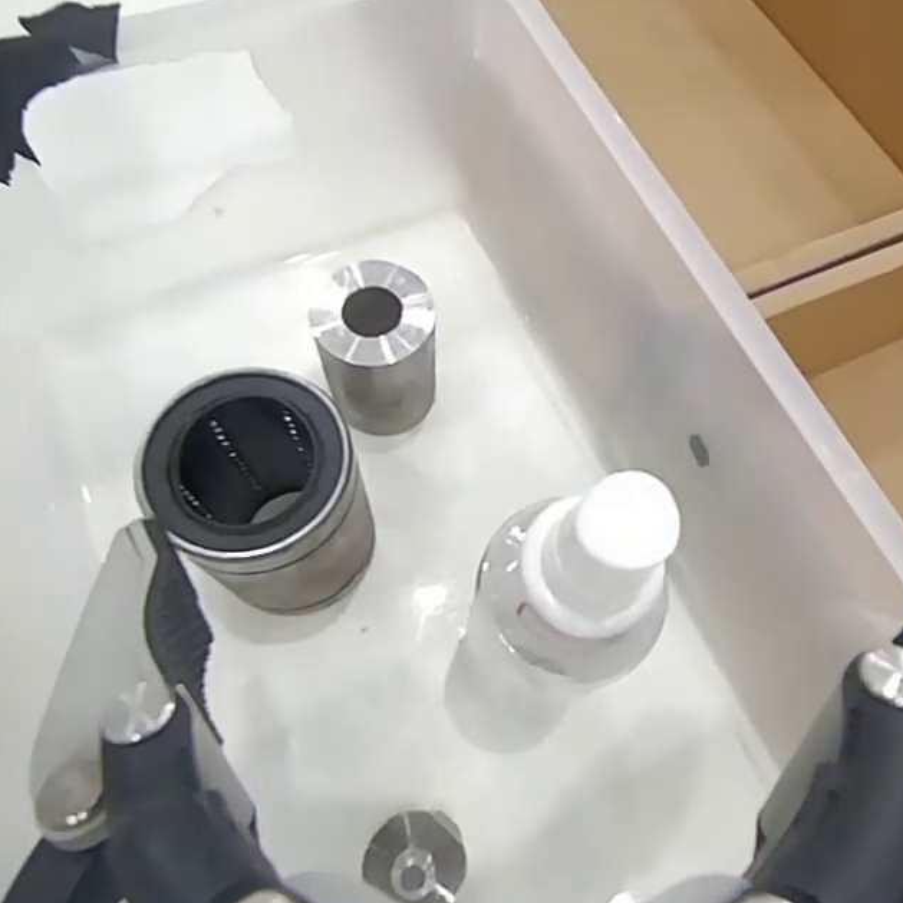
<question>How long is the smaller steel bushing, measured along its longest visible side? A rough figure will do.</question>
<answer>2 in</answer>
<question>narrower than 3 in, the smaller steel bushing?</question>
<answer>yep</answer>
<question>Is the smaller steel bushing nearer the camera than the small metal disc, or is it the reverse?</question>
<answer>the small metal disc</answer>
